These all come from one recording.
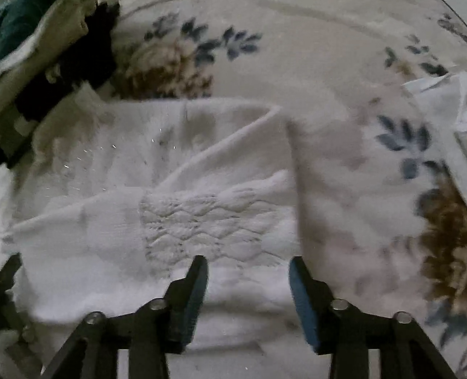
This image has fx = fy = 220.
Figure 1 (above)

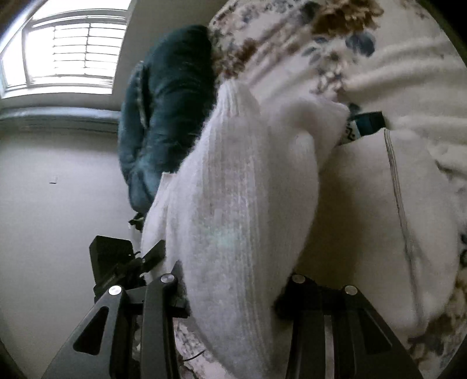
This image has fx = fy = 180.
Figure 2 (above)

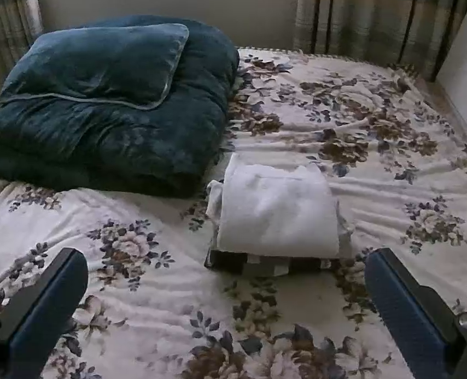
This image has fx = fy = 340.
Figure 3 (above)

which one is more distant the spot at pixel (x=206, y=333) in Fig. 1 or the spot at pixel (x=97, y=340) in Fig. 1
the spot at pixel (x=206, y=333) in Fig. 1
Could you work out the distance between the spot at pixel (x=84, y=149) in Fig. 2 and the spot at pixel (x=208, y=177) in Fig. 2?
roughly 200.2 cm
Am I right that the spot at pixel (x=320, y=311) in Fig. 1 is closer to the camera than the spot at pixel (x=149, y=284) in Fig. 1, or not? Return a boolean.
true
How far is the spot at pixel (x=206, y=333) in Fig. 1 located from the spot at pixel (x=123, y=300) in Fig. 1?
roughly 6.4 cm
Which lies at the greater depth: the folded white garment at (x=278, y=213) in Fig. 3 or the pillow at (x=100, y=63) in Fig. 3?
the pillow
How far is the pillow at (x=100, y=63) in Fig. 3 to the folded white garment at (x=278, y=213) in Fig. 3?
roughly 67.6 cm
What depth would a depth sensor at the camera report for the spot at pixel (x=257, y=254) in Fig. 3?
roughly 59.5 cm
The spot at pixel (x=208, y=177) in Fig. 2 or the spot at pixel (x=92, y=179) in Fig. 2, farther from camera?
the spot at pixel (x=92, y=179) in Fig. 2
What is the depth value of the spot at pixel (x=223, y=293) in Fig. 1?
roughly 12.7 cm
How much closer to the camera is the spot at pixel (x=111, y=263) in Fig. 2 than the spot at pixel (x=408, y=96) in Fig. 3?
86.6 cm
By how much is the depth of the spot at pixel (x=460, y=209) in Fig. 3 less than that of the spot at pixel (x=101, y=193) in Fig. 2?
67.5 cm
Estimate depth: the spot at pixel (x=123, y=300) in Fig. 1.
roughly 13.3 cm
